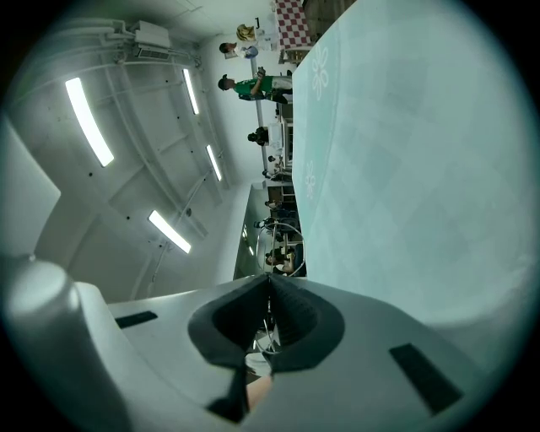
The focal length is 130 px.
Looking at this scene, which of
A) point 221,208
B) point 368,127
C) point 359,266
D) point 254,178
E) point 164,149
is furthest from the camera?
point 254,178

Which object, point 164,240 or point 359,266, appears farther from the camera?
point 164,240

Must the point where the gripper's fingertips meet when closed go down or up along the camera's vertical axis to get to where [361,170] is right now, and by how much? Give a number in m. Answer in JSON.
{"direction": "up", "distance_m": 0.120}

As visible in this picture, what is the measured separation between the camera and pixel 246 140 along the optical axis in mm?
4437

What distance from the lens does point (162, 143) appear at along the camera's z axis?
234.6 centimetres

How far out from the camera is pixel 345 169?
208 millimetres

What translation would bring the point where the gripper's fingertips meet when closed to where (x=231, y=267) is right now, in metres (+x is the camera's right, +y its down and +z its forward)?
(-1.052, 1.450, 3.318)

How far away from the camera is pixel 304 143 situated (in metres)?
0.524

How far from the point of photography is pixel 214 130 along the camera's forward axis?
4.036m

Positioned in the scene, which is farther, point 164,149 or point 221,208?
point 221,208

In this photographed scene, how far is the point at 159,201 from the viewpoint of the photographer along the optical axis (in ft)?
8.415

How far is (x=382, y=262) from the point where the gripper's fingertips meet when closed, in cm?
14.6

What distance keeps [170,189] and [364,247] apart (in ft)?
12.387

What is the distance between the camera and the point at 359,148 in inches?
6.05

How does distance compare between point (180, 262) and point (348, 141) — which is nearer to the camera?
point (348, 141)

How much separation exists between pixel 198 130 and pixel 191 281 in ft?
15.292

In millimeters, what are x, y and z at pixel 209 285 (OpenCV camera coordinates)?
(-1611, 1944, 3045)

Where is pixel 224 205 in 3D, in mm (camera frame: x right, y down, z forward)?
(-1814, -375, 5015)

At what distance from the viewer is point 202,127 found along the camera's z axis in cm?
366.5

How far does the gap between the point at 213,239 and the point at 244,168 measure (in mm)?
3275

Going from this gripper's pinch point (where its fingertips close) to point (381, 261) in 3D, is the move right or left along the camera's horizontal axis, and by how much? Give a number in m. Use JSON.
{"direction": "right", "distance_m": 0.146}

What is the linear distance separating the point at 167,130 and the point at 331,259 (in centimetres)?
413.3

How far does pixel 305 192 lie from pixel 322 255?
0.321 m

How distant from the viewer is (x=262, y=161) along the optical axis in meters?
5.158

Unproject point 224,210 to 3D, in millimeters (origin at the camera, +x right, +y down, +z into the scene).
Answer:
(-1713, -162, 4837)

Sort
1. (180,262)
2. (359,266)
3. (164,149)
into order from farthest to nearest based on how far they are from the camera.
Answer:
(180,262), (164,149), (359,266)

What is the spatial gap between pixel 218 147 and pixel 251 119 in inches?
65.43
